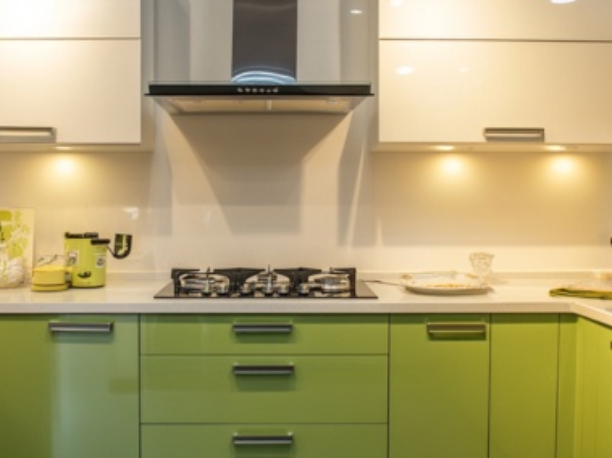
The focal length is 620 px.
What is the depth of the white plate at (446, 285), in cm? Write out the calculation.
Edge pixels: (400, 283), (489, 284)
Physical size ≈ 34.7 cm
Apparent size = √((489 - 400)² + (284 - 283)²) = 89 px
Distance = focal length · physical size / apparent size = 620 · 34.7 / 89 = 241.7 cm
